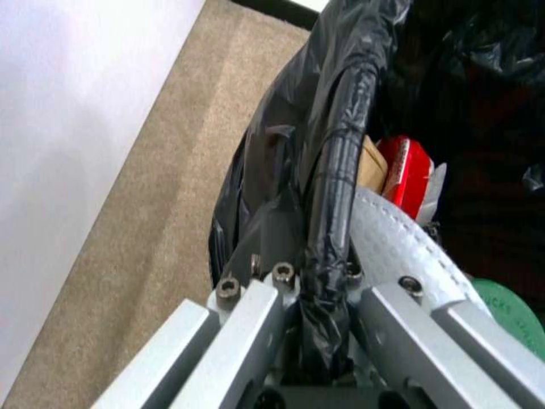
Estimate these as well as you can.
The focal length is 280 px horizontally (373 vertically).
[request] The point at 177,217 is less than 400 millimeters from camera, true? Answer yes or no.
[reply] no
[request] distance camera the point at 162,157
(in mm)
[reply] 560 millimeters
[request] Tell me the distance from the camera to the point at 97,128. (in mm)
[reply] 423 millimeters
